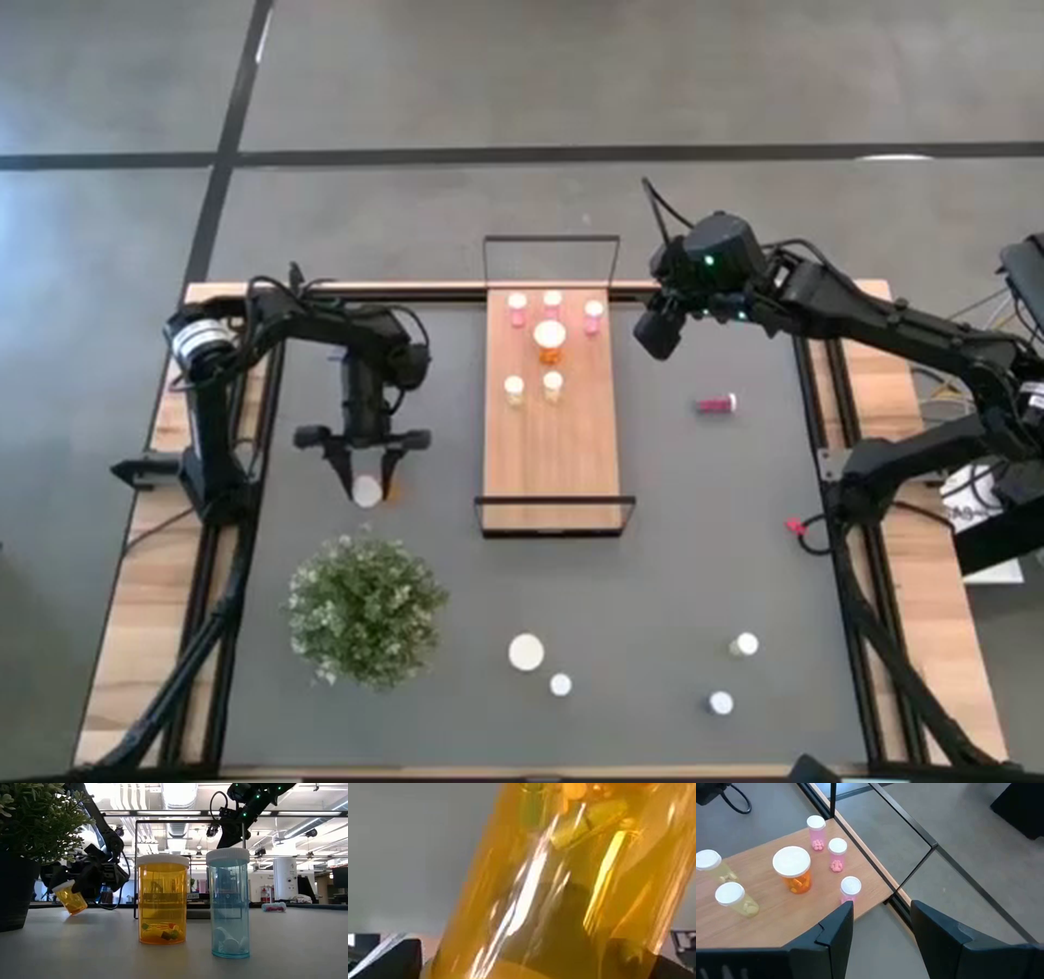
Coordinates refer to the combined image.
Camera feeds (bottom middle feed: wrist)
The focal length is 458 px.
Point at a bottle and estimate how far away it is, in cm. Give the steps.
Pixel: (575, 883)
Edges: (474, 861), (666, 936)
Span in the image = sqrt((666 - 474)^2 + (936 - 861)^2) = 206 px
True span: about 3.7 cm
Depth = focal length * true span / span in the image = 458 * 3.7 / 206 = 8.2 cm
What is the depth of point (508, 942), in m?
0.08
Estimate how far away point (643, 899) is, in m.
0.08
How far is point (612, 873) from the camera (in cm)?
7.6
